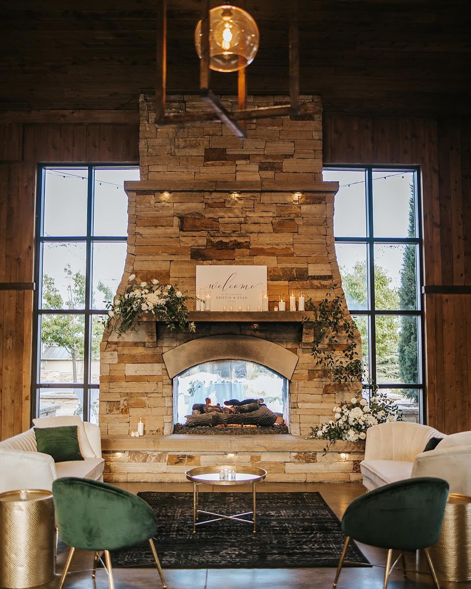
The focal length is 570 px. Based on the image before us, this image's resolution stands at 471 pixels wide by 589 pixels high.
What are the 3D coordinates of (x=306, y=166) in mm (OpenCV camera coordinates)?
(852, -1545, 6914)

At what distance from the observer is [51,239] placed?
7.51 m

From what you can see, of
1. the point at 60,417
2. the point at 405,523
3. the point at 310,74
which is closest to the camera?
the point at 405,523

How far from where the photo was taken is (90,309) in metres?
7.48

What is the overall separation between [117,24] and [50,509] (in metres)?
4.61

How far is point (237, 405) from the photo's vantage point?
6746mm

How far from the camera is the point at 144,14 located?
5633 millimetres

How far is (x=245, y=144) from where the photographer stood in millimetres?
6910

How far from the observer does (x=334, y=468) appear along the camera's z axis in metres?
6.10

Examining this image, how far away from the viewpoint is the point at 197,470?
15.7 feet

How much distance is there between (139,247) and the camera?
6742mm

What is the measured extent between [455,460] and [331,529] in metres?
1.24

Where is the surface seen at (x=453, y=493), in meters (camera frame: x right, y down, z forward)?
(1.40, 1.28, 3.69)

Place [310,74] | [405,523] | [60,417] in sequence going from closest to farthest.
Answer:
[405,523] → [60,417] → [310,74]

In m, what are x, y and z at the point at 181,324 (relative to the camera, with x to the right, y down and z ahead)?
(-0.59, 0.32, 6.24)

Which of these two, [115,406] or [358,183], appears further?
[358,183]

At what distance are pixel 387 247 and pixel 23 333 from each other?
190 inches

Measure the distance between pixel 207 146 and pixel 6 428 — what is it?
4.26 meters

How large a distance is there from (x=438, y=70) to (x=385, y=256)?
7.64 ft

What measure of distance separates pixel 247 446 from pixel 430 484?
3.15 metres

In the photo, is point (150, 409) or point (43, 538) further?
point (150, 409)

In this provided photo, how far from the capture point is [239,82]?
2.81 metres

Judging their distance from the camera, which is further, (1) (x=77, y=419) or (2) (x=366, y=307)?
(2) (x=366, y=307)
